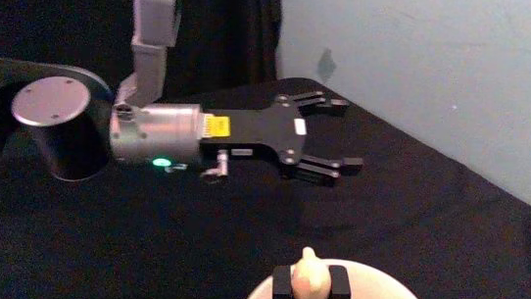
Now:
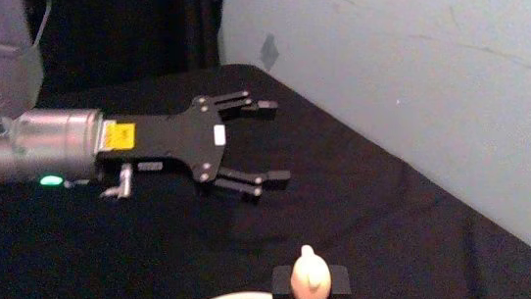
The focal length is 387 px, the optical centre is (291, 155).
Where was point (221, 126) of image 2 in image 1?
[301, 120]
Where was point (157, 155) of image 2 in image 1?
[249, 142]
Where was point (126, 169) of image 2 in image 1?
[223, 153]
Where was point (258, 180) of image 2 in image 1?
[335, 165]
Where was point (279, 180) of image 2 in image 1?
[354, 166]
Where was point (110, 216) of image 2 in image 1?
[194, 204]
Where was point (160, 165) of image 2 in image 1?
[250, 151]
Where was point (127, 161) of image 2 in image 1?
[224, 147]
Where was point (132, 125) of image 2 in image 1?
[227, 118]
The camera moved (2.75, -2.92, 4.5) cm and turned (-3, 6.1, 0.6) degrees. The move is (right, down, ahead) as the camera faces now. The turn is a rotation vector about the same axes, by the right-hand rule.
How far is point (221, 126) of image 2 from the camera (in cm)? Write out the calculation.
In image 1: (301, 120)
Lens distortion: small
Corrected for the turn = (301, 120) rotated by (3, -6.1, -0.6) degrees = (259, 99)
Shift in x = 259 - 221 = 38 px
Pixels from centre = 259 - 291 = -32 px
Depth = (focal length * move right - pixels from centre * move ahead) / shift = (387 * 2.75 - (-32) * 4.5) / 38 = (1064.25 - (-144)) / 38 = 1208.25 / 38 = 31.8 cm
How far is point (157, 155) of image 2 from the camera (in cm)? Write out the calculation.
In image 1: (249, 142)
Lens distortion: small
Corrected for the turn = (249, 142) rotated by (3, -6.1, -0.6) degrees = (206, 122)
Shift in x = 206 - 157 = 49 px
Pixels from centre = 206 - 291 = -85 px
Depth = (focal length * move right - pixels from centre * move ahead) / shift = (387 * 2.75 - (-85) * 4.5) / 49 = (1064.25 - (-382.5)) / 49 = 1446.75 / 49 = 29.5 cm
